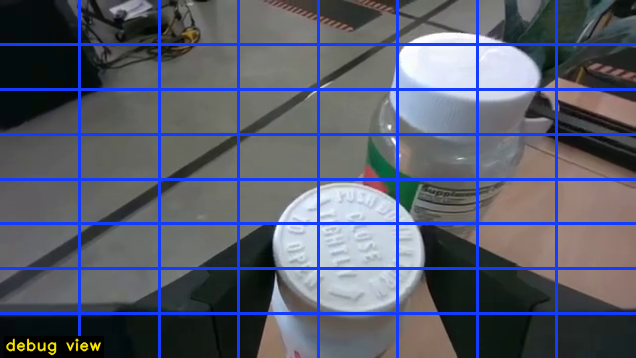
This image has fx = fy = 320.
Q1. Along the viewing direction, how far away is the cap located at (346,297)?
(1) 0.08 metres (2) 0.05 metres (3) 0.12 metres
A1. (1) 0.08 metres

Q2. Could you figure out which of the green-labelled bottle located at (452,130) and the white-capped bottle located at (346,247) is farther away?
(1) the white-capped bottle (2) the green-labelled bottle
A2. (2) the green-labelled bottle

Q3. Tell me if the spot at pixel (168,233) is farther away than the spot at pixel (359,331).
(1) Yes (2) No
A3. (1) Yes

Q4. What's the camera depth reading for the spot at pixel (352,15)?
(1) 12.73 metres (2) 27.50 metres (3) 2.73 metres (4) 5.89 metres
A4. (3) 2.73 metres

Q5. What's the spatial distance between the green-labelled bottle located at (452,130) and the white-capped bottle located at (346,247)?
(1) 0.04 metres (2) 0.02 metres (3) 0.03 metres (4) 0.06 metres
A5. (4) 0.06 metres

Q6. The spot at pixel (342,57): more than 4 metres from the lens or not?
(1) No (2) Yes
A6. (1) No

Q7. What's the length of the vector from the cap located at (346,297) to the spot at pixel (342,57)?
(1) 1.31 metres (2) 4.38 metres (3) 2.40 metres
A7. (3) 2.40 metres

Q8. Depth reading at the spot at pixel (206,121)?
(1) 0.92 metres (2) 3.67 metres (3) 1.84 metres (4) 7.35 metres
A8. (3) 1.84 metres

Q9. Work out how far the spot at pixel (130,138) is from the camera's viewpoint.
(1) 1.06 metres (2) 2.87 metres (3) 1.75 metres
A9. (3) 1.75 metres

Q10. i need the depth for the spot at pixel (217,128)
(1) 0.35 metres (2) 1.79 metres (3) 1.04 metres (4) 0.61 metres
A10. (2) 1.79 metres

